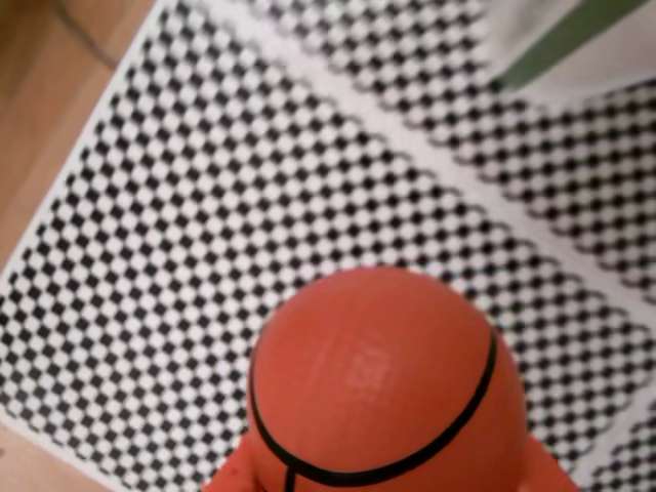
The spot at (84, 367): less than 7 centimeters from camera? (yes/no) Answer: no
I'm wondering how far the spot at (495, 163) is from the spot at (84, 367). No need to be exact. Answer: About 21 centimeters, straight-line.
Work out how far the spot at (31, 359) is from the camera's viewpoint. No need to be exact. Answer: Looks like 17 centimeters.
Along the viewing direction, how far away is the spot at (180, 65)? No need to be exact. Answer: Looks like 15 centimeters.
